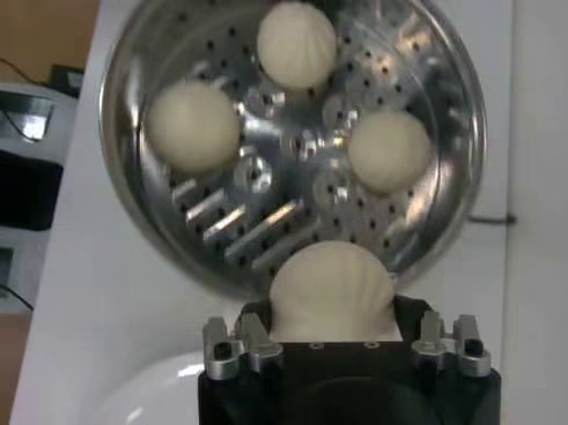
the spot at pixel 368,35 range from camera (cm)	37
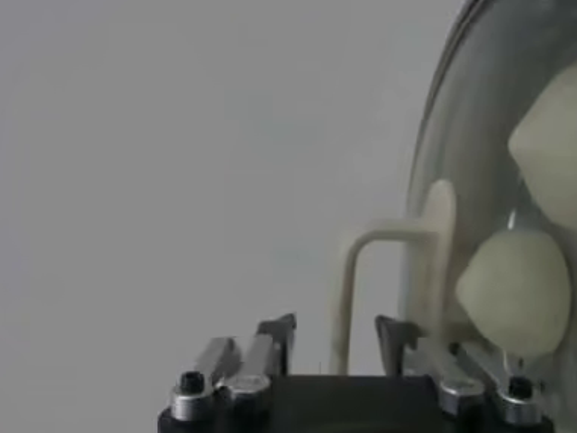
the spot at pixel 391,174 range from camera (cm)	50
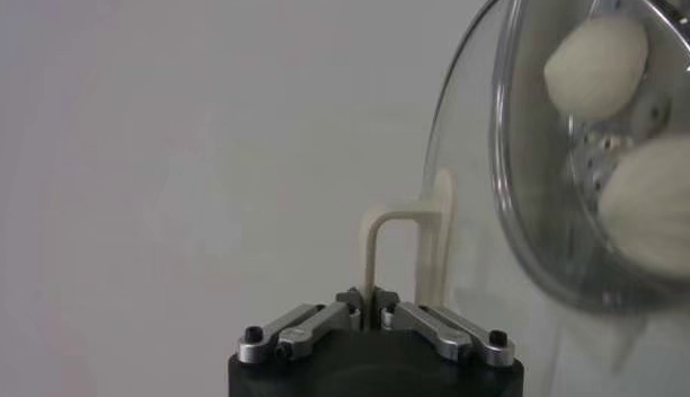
the spot at pixel 630,98 range from camera (cm)	25
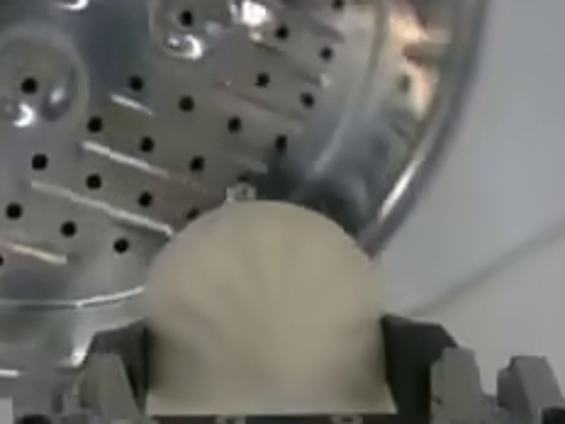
the spot at pixel 15,96 range from camera (cm)	32
